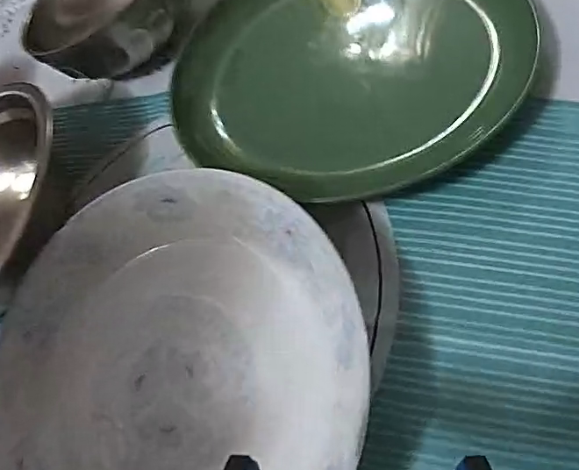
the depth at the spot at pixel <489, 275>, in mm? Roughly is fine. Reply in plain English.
About 189mm.
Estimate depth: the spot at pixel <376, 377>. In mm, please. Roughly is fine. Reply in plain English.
189mm or so.
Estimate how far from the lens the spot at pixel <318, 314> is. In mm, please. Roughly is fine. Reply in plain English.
I'd estimate 202mm.
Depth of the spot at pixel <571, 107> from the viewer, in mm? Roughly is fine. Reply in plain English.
Close to 205mm.
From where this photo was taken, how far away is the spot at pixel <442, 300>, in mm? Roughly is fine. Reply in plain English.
I'd say 191mm.
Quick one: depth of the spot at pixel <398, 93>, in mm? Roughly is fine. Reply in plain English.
Close to 231mm.
